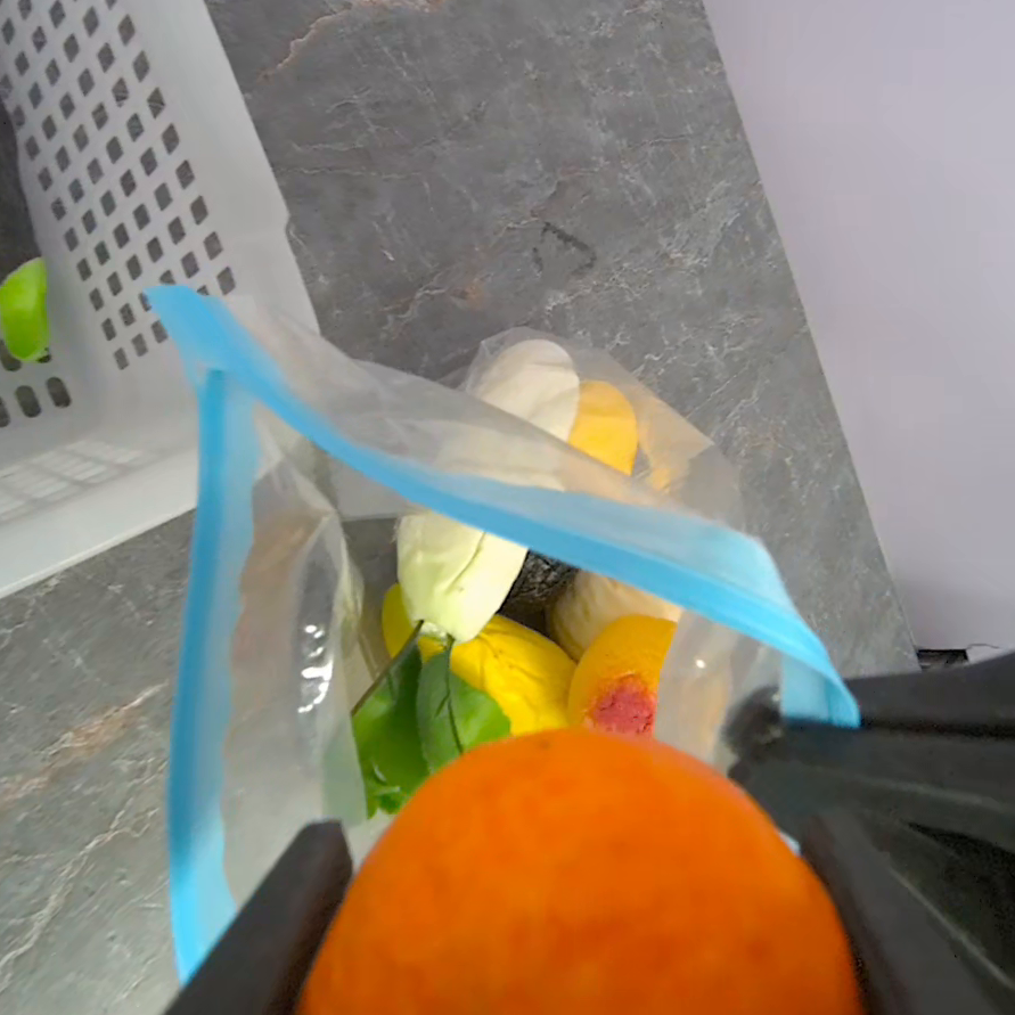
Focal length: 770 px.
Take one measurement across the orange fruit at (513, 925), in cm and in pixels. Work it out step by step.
Physical size ≈ 4.6 cm
Endpoints: (334, 925), (841, 925)
Apparent size = 841 − 334 = 507 px
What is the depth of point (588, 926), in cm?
6.3
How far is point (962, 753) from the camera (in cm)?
10.9
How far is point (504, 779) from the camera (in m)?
0.074
